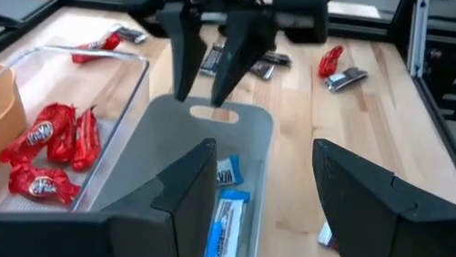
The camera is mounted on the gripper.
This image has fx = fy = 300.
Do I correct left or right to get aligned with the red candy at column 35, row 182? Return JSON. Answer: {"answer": "left"}
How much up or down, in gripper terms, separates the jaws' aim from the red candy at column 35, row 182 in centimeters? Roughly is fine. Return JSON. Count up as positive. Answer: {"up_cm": -13}
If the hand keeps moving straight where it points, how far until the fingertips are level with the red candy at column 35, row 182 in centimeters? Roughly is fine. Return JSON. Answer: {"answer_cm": 16}
